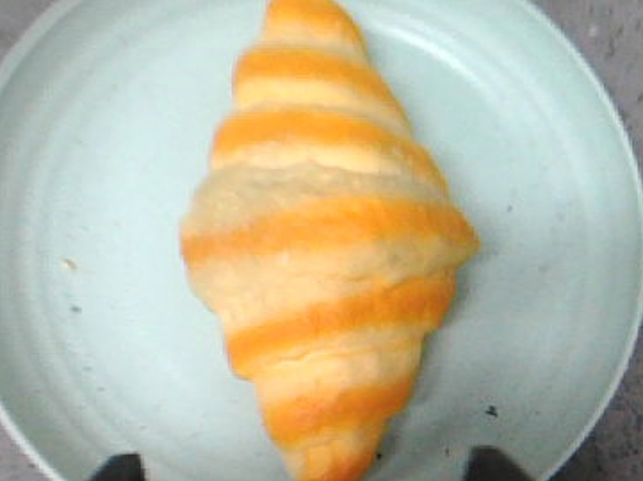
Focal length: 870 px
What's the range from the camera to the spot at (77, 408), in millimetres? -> 254
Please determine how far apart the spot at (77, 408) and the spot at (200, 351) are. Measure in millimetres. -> 39
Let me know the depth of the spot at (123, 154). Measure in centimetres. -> 28.2
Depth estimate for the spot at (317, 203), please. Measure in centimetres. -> 22.9
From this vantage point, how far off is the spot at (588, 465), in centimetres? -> 26.3
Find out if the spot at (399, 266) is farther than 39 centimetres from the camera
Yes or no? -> No
